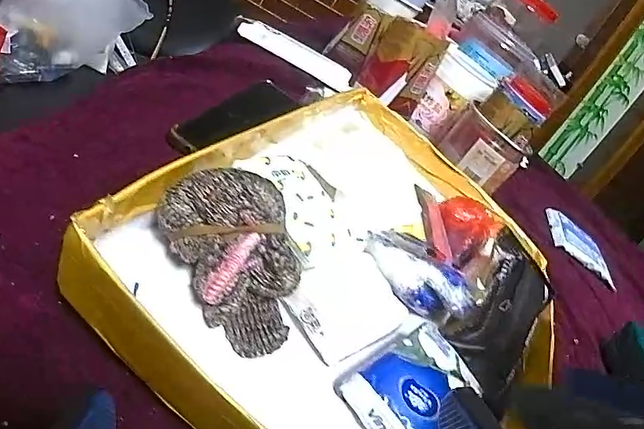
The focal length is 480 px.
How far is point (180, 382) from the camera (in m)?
0.160
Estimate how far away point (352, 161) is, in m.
0.321
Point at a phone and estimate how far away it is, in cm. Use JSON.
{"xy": [264, 101], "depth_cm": 38.6}
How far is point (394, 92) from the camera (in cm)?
47.8
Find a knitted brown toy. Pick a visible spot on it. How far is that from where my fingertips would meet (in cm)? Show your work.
Where the fingertips would meet: at (275, 385), depth ≈ 13.1 cm
Knitted brown toy: at (220, 218), depth ≈ 20.4 cm
Forward = object depth − fingertip depth = 20.4 − 13.1 = 7.3 cm
Right of the fingertips ≈ -2.3 cm
Down from the fingertips ≈ -5.2 cm
Total distance = √(forward² + right² + down²) = √(7.3² + (-2.3)² + (-5.2)²) = 9.3 cm
